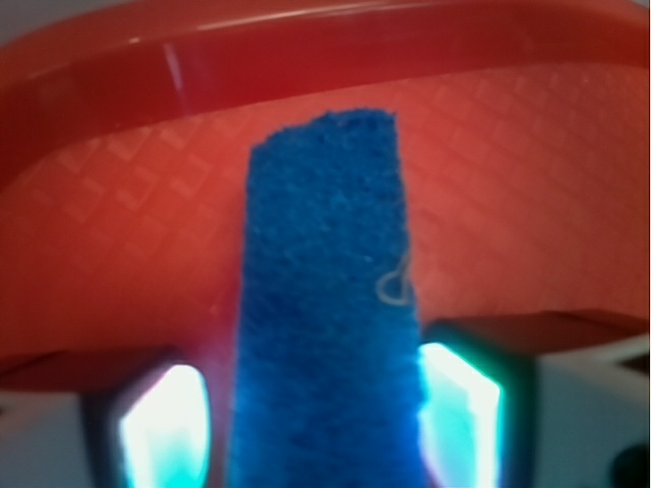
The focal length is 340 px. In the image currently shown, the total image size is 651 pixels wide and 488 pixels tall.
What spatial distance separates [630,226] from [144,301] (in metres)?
0.116

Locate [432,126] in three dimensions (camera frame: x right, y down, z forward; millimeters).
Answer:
(28, -28, 76)

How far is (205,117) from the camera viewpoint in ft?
0.236

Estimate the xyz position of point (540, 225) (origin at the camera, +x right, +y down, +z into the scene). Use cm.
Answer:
(5.3, -0.6, 7.5)

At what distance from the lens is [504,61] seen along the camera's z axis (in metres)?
0.079

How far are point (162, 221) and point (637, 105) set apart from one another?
0.421 feet

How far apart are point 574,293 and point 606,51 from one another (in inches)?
2.74

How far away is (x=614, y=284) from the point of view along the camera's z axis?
0.075 m

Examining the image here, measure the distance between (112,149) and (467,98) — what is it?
81 millimetres

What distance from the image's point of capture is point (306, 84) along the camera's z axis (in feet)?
0.239

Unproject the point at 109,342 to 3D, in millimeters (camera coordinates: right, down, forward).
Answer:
(-40, 19, 65)

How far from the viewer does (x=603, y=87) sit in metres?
0.082

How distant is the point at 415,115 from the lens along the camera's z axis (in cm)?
7.6

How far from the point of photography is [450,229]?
7.1 centimetres

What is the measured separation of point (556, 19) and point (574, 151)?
0.114ft

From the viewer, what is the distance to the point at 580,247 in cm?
7.5

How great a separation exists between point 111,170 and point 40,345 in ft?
0.126

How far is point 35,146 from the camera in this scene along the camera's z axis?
2.59 inches
